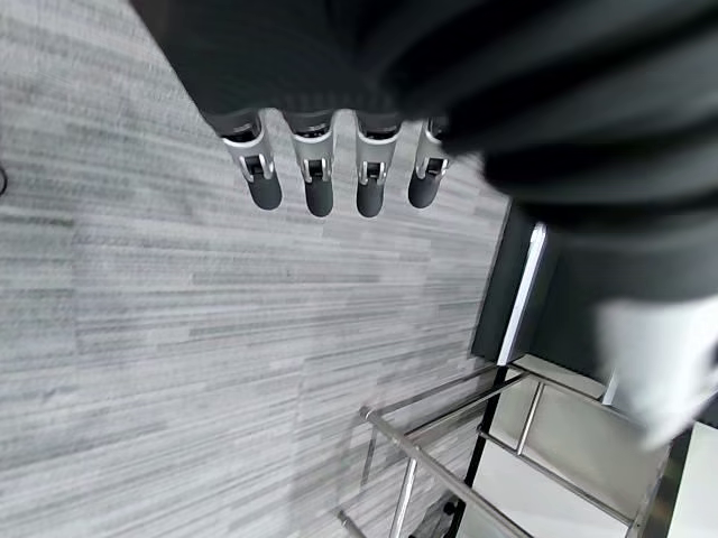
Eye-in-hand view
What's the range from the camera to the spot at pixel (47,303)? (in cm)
51.4 cm
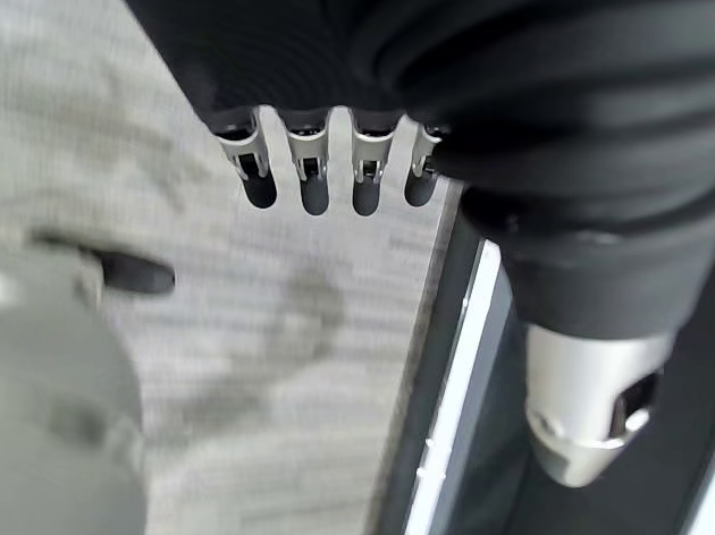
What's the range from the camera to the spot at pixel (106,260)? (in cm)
48.4 cm
